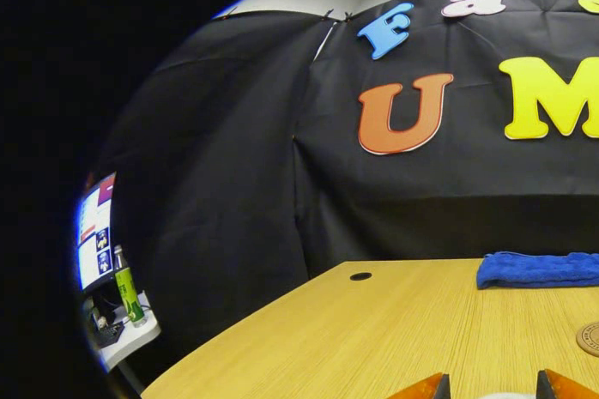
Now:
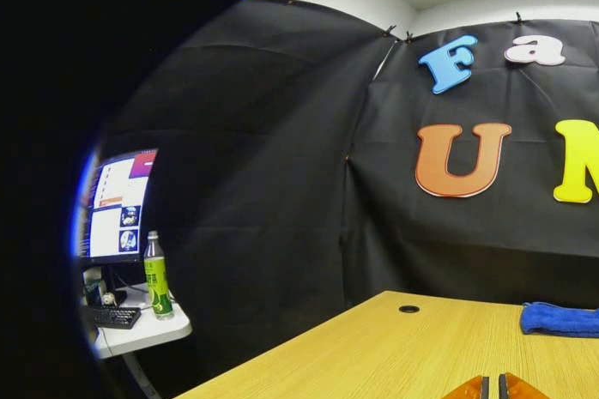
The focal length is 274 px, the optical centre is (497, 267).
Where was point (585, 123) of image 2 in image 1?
[532, 60]
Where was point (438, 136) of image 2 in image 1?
[378, 97]
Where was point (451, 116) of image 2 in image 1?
[391, 76]
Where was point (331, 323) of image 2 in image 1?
[281, 302]
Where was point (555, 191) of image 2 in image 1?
[506, 130]
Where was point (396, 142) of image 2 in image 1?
[338, 112]
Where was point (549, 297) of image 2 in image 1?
[516, 246]
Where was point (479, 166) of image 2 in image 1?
[422, 117]
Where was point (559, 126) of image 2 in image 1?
[503, 65]
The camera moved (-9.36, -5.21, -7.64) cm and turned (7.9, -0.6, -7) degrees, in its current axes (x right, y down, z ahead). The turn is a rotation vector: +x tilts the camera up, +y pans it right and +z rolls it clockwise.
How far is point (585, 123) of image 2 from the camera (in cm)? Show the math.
Match in image 1: (532, 60)
Lens distortion: too large to triangulate
Depth ≈ 69.3 cm
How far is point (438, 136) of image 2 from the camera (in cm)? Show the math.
Match in image 1: (378, 97)
Lens distortion: too large to triangulate
Depth ≈ 79.0 cm
